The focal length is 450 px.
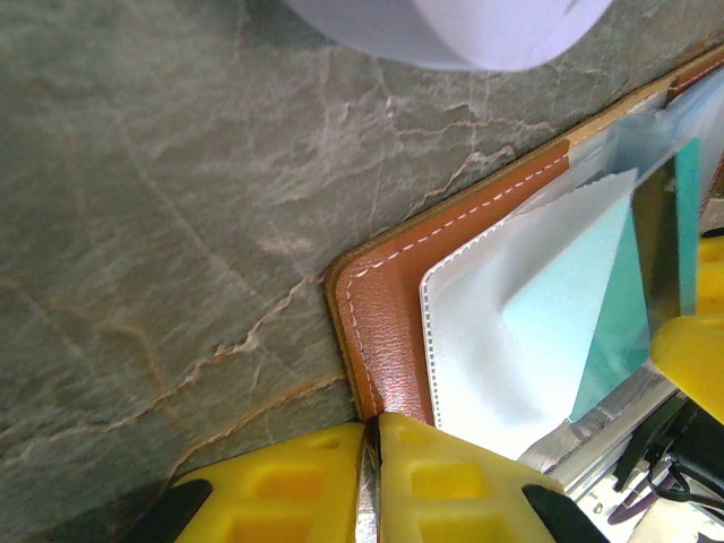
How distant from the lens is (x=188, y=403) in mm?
63

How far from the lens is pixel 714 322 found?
0.122 meters

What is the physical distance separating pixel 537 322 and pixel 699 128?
0.220 ft

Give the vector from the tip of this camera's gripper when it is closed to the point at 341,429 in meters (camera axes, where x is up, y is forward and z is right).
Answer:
(0.005, -0.011, -0.004)

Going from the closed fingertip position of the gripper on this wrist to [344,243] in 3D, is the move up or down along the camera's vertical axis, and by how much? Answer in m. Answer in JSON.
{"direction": "up", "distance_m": 0.039}

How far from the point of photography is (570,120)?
0.093 m

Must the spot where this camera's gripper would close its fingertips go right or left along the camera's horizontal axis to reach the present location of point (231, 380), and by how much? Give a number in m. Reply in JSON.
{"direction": "left", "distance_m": 0.020}

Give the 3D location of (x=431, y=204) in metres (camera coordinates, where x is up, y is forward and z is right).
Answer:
(0.012, 0.077, 0.013)

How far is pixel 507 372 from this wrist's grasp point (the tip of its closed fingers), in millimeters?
39

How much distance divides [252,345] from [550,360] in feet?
0.283

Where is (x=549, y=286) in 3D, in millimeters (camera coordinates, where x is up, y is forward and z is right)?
(-3, 99, 43)

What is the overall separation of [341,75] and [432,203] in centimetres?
2.9

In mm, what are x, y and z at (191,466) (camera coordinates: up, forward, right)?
(-30, 68, -25)

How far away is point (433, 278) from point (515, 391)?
5.5cm

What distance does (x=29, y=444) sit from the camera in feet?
0.167

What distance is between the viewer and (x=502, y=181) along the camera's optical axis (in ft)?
0.269

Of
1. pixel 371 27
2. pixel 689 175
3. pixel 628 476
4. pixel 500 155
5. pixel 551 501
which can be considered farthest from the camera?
pixel 628 476

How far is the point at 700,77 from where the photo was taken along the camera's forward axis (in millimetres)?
121

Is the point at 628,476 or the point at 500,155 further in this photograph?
the point at 628,476

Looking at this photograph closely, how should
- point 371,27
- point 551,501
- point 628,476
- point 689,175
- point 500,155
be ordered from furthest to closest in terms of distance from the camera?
point 628,476 > point 689,175 > point 500,155 > point 551,501 > point 371,27

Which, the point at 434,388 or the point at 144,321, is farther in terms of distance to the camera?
the point at 434,388

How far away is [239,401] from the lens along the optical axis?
0.224ft

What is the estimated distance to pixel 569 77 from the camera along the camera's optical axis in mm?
86

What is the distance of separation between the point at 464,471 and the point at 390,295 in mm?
30

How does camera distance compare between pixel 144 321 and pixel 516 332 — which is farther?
pixel 516 332

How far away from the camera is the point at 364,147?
63 mm

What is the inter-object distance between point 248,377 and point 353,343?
0.059 ft
